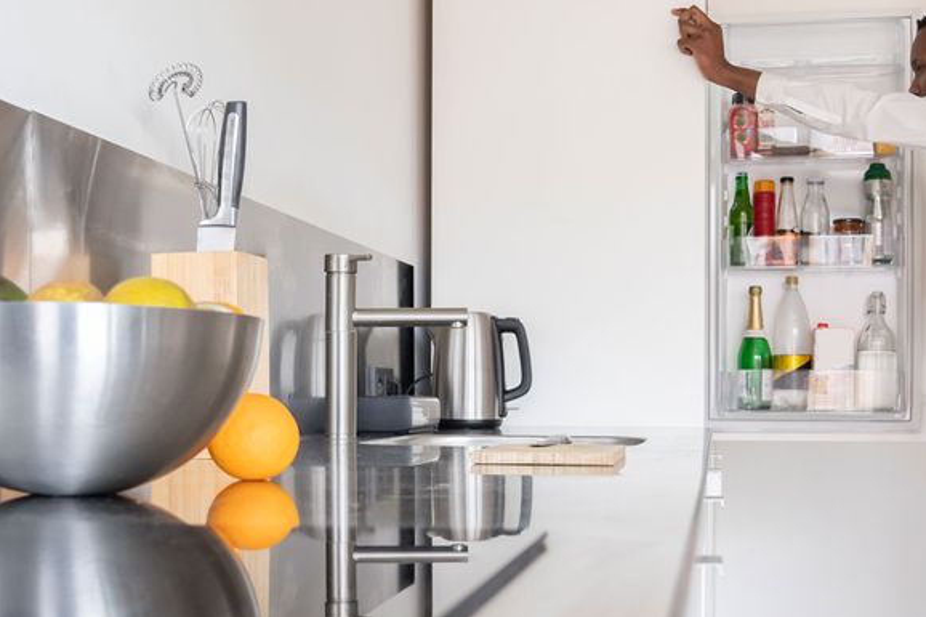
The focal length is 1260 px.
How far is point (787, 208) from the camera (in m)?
3.38
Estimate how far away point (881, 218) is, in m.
3.25
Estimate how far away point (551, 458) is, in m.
1.25
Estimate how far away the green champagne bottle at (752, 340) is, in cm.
325.2
